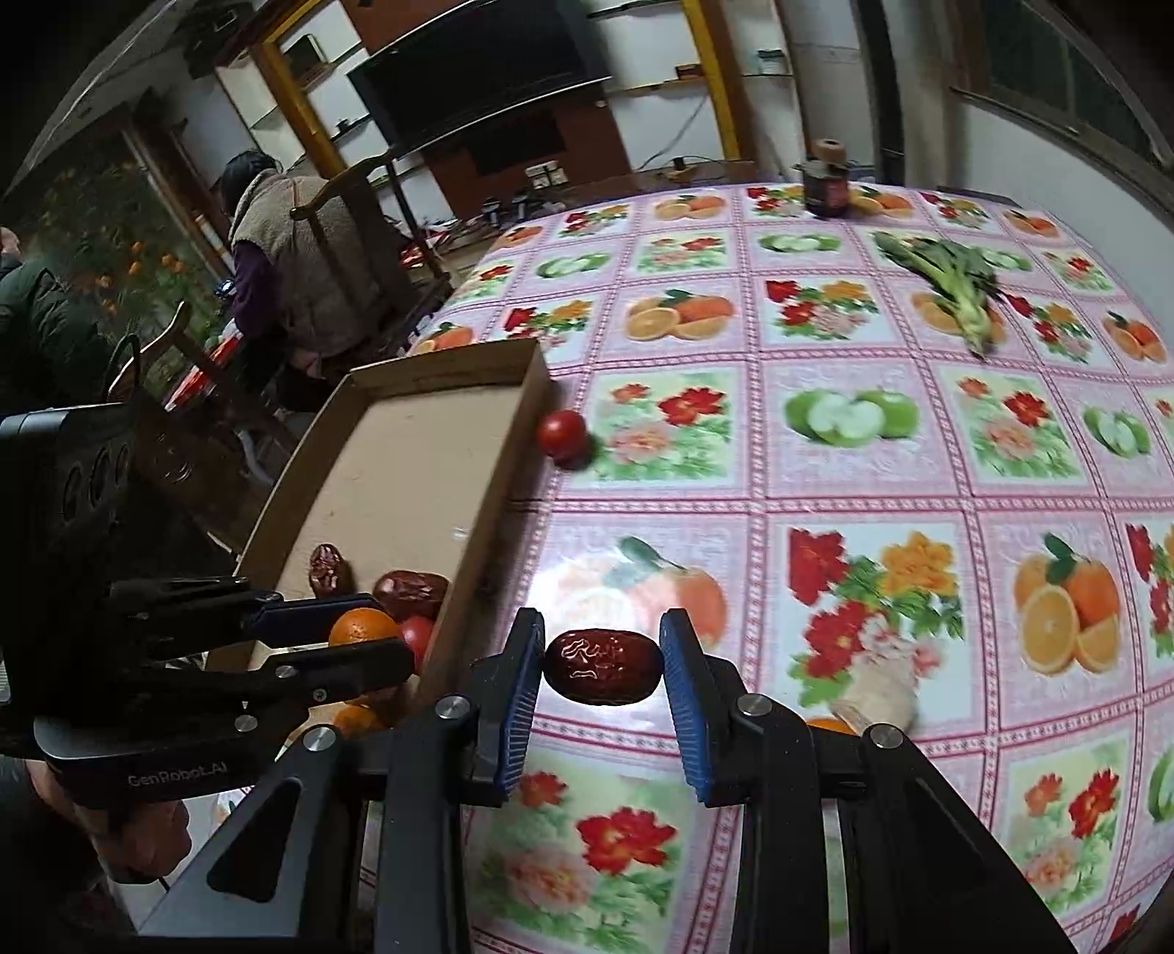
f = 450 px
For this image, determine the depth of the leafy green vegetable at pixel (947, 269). 10.0 inches
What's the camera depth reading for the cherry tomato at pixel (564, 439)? 10.7 inches
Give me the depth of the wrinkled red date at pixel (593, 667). 4.4 inches
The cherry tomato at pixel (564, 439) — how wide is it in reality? 1.2 inches
